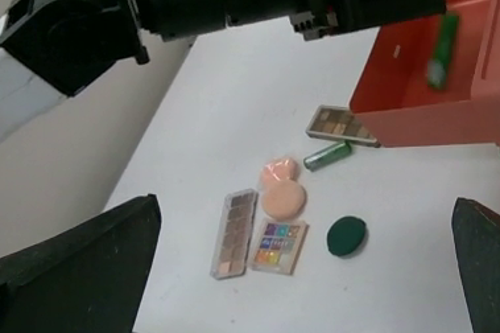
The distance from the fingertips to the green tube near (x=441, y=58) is 38 centimeters.
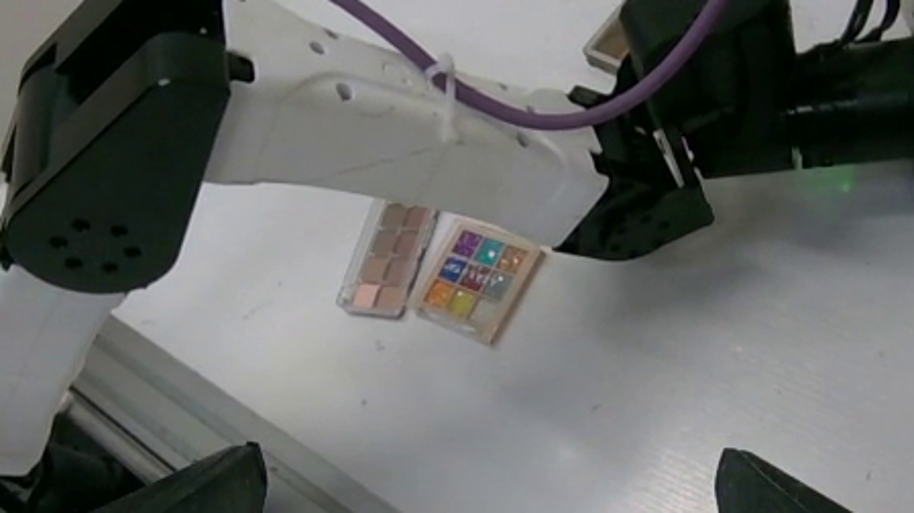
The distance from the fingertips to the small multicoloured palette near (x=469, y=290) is 37 centimeters.
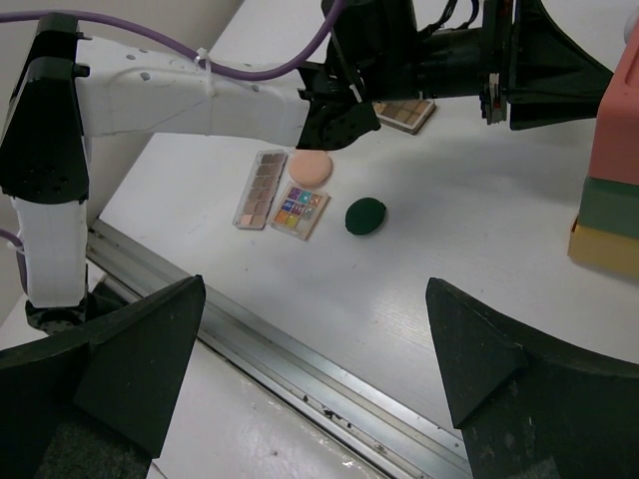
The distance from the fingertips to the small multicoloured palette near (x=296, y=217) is 39 centimeters.
